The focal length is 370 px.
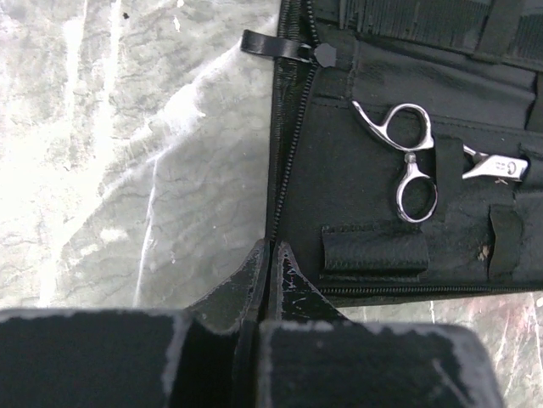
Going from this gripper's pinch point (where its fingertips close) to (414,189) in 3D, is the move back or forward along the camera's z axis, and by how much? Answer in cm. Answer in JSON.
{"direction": "forward", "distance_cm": 2.6}

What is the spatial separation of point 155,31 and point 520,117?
0.188 metres

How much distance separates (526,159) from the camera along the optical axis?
190 mm

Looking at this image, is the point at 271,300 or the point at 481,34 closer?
the point at 271,300

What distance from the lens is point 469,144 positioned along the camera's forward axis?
18.3cm

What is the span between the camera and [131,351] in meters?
0.032

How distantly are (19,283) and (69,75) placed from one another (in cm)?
7.5

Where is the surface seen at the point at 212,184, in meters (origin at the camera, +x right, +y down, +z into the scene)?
(-0.024, -0.008, 0.150)

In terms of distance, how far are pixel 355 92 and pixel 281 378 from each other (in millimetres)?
157

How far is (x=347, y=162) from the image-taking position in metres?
0.167

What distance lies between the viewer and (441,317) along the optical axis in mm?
191

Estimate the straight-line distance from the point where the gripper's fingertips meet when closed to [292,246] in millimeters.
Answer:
16

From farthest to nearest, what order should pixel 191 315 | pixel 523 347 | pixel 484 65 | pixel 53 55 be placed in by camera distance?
pixel 523 347
pixel 484 65
pixel 53 55
pixel 191 315

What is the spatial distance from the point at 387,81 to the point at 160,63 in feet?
0.334

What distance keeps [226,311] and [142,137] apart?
0.289 feet

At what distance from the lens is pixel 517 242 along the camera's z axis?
195 mm

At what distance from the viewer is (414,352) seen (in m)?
0.031

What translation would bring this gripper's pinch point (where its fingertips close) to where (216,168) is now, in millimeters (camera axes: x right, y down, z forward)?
(-24, -33, 1)

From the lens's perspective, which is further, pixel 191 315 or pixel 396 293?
pixel 396 293

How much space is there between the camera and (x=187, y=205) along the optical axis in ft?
0.484

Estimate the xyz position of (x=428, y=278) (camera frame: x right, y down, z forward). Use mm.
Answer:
(80, 38, 181)

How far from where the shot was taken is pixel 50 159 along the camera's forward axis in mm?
132

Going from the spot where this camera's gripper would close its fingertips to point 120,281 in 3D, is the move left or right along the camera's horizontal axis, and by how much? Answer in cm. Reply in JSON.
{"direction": "left", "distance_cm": 5.9}

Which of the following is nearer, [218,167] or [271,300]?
[271,300]

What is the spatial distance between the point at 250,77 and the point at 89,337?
5.38 inches

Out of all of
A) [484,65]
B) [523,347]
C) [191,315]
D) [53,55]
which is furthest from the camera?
[523,347]

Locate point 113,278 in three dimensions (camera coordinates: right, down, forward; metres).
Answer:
(-0.059, 0.028, 0.140)
